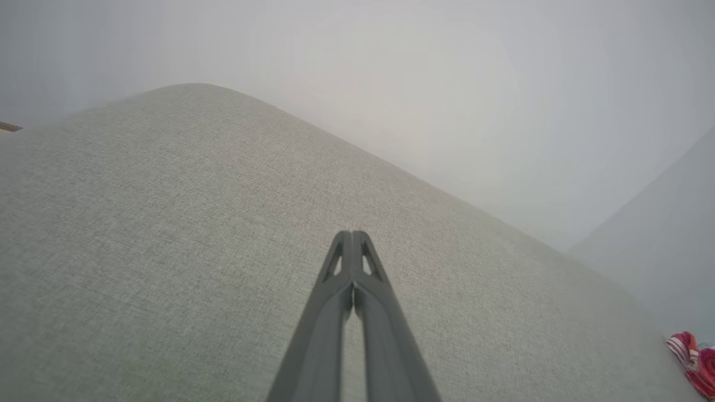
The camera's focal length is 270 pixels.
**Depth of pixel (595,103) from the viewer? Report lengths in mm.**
Around 536 mm.

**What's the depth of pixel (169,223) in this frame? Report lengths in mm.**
Around 212 mm.

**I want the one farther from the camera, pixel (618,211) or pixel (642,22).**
Pixel (618,211).

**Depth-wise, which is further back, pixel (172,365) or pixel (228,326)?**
Pixel (228,326).

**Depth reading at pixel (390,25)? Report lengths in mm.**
Around 517 mm.

